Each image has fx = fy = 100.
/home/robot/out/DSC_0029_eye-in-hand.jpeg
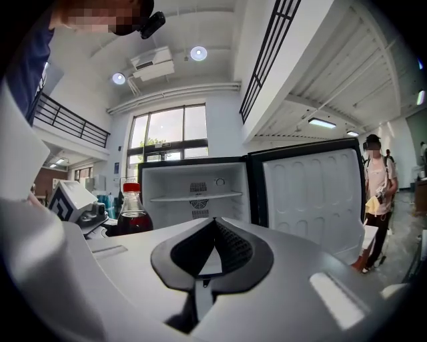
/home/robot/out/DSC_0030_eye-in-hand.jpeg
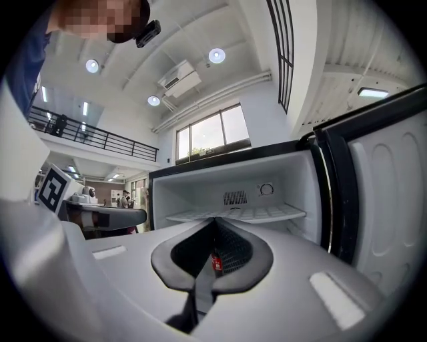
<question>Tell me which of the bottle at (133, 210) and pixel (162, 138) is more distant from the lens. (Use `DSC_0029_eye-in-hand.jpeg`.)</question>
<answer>Pixel (162, 138), I'd say.</answer>
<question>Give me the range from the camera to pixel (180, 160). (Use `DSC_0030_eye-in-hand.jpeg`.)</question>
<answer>Close to 180.1 inches.</answer>
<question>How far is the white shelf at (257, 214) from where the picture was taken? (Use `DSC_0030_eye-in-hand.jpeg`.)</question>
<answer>The depth is 9.4 inches.</answer>
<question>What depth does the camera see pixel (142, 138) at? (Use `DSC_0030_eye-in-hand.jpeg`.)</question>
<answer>Estimated at 160.1 inches.</answer>
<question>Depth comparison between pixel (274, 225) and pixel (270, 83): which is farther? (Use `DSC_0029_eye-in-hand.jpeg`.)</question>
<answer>That would be pixel (270, 83).</answer>
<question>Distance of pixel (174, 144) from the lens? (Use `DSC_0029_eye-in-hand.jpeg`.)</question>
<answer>I'd estimate 140.0 inches.</answer>
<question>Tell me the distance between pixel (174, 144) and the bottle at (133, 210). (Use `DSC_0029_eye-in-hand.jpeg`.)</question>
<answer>About 151.0 inches, straight-line.</answer>
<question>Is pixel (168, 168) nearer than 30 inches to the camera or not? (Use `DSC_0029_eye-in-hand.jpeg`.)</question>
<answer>yes</answer>
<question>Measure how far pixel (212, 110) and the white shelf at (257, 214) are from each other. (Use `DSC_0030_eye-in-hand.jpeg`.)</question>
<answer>I'd say 182.0 inches.</answer>
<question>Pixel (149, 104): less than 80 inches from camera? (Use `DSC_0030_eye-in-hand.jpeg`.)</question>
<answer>no</answer>
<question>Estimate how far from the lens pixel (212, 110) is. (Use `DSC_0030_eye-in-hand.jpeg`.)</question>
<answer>The depth is 157.9 inches.</answer>
